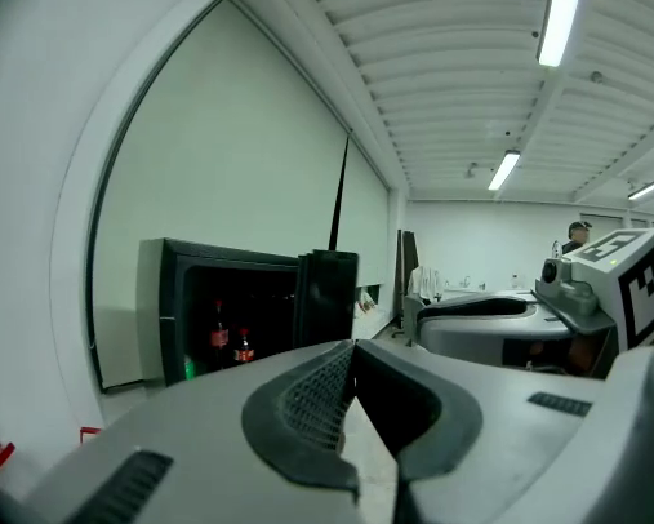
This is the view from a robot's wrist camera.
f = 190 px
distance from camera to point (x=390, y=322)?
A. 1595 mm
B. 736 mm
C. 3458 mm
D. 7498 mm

C

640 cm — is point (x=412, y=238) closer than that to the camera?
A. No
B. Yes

B

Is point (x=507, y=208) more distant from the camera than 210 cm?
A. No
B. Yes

B

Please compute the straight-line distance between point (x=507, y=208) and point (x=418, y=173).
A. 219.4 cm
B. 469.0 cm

A

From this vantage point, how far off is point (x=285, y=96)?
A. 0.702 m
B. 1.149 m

B

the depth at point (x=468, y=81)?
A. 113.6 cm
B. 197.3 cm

A

